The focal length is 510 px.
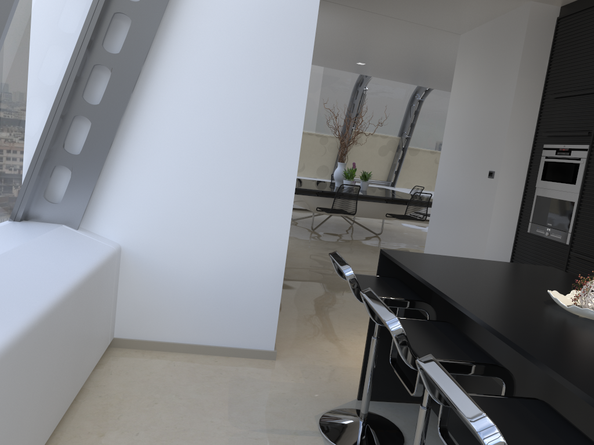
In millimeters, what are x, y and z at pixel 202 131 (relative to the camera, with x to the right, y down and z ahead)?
(-549, -526, 2979)

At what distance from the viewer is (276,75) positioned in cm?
298

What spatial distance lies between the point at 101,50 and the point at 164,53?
330mm

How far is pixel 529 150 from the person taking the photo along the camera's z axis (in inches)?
191

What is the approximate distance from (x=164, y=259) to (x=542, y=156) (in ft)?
11.6

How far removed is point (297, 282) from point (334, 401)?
7.99 ft

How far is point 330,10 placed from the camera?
227 inches

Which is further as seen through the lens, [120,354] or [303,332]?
[303,332]

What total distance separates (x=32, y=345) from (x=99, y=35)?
1.75 m

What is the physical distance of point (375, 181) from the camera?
12333 mm

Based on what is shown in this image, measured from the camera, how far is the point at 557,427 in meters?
1.23

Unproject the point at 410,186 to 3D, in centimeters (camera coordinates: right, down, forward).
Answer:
(283, -90, 1282)

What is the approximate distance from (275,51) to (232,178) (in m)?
0.77

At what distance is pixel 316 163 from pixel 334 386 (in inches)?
357

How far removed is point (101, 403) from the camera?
2462 mm

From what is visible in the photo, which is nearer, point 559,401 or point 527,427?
point 527,427

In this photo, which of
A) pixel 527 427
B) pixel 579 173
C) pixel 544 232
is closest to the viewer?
pixel 527 427

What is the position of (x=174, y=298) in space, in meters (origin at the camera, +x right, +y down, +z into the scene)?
(-0.74, 0.46, 3.11)

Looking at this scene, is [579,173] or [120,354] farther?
[579,173]

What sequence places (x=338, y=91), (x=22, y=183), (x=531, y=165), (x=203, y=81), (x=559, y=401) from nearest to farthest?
(x=559, y=401), (x=22, y=183), (x=203, y=81), (x=531, y=165), (x=338, y=91)

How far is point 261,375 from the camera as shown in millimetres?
2991

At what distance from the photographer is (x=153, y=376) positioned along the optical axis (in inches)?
110

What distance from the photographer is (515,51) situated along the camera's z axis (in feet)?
15.7
